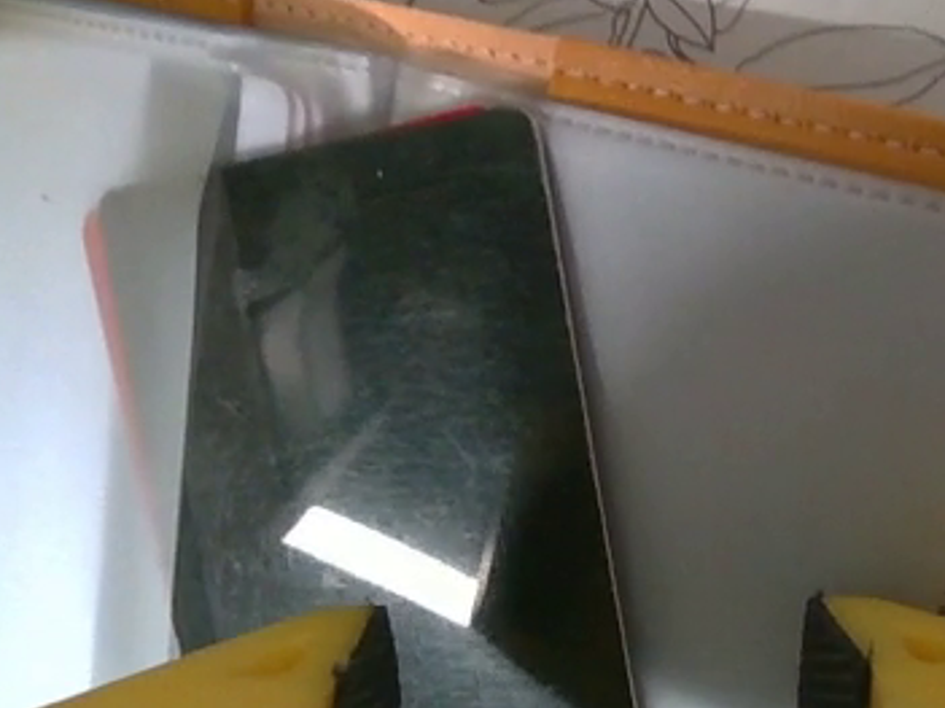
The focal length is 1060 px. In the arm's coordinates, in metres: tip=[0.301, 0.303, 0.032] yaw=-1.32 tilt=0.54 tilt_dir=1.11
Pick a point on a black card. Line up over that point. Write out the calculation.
Black card: pixel (386, 426)
Going straight down, the gripper lands at: (630, 620)
Offset right in the picture ≈ -0.025 m
Offset up in the picture ≈ 0.017 m
Picture right, in the arm's axes = (cos(yaw), sin(yaw)) = (cos(-1.32), sin(-1.32)) = (0.248, -0.969)
Picture up, in the arm's axes = (-sin(yaw), cos(yaw)) = (0.969, 0.248)
Move = offset right × picture right + offset up × picture up = -0.025 × (0.248, -0.969) + 0.017 × (0.969, 0.248) = (0.010, 0.028) m
Goal = tip + move = (0.301, 0.303) + (0.010, 0.028) = (0.311, 0.331) m
Length of the move = √(0.010² + 0.028²) = 0.030 m
Lined up before moving (within 0.02 m)? 0.030 ≥ 0.02, so no
